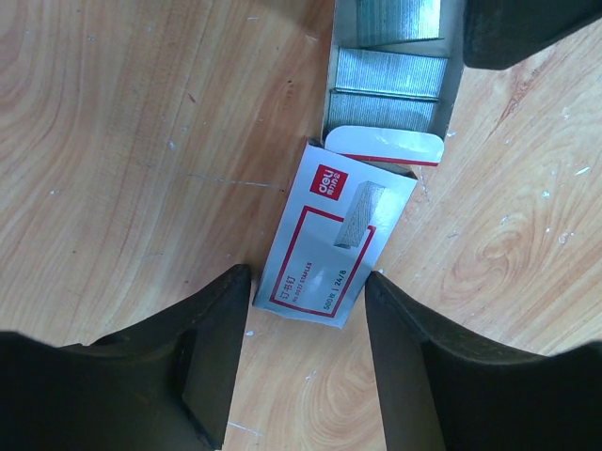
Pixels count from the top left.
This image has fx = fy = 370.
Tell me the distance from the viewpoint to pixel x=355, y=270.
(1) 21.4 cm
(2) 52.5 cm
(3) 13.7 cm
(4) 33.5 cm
3

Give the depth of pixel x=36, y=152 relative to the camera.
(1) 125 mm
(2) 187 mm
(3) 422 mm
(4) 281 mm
1

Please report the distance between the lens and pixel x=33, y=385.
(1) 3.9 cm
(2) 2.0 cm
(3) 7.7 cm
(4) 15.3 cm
1

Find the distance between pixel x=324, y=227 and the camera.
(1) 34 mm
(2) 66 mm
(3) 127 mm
3

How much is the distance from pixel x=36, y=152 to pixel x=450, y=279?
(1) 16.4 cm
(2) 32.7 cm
1

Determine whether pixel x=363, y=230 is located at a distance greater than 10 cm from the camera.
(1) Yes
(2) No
1

